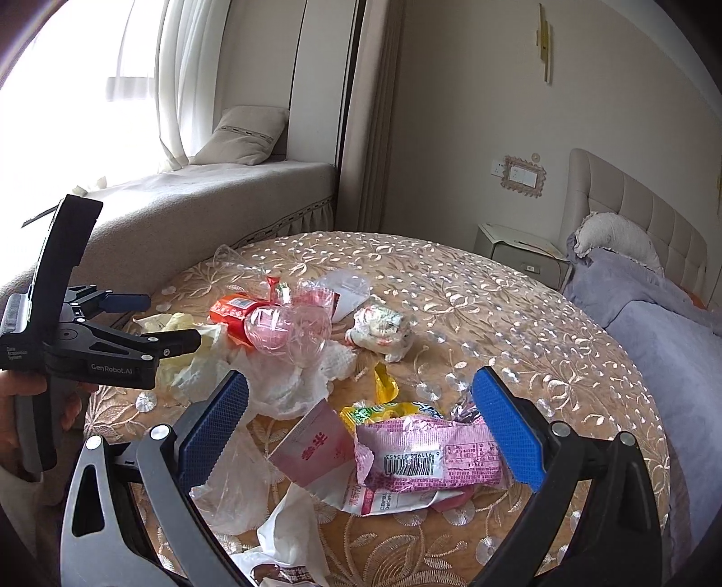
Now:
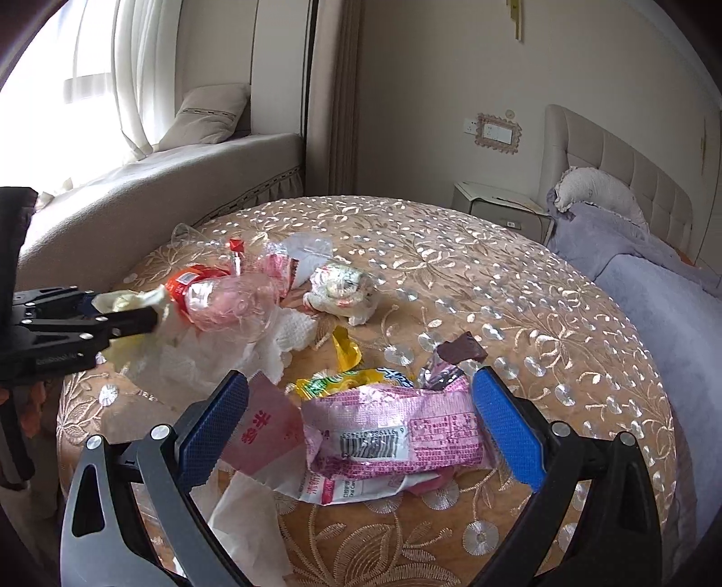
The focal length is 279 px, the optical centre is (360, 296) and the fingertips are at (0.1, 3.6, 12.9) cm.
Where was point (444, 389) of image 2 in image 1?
[473, 422]
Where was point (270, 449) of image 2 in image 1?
[322, 465]
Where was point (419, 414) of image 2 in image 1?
[453, 441]
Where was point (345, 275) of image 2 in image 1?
[388, 317]
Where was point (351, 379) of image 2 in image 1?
[392, 410]
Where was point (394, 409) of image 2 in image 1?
[432, 437]
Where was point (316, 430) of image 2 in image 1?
[368, 451]
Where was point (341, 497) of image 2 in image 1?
[378, 509]
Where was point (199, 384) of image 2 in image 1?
[252, 403]
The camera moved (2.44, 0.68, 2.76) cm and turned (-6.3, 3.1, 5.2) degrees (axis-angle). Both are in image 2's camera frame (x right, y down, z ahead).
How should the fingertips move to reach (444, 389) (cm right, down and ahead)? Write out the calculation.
Same point in image 1: (473, 422)
Lens distortion: too large to triangulate
Estimated depth ≈ 13.5 cm
Right of the camera ≈ 4.4 cm
Down from the camera ≈ 4.9 cm
Offset = (right, down, depth) − fingertips = (4.4, 4.9, 13.5) − (0.1, 3.6, 12.9) = (4.3, 1.3, 0.6) cm
Would closing now pinch that exact spot? maybe
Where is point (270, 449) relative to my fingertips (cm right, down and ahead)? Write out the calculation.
Same point in image 1: (322, 465)
Lens distortion: too large to triangulate
Estimated depth ≈ 12.2 cm
Right of the camera ≈ -4.6 cm
Down from the camera ≈ 7.9 cm
Offset = (right, down, depth) − fingertips = (-4.6, 7.9, 12.2) − (0.1, 3.6, 12.9) = (-4.7, 4.3, -0.7) cm
Would closing now pinch that exact spot? no
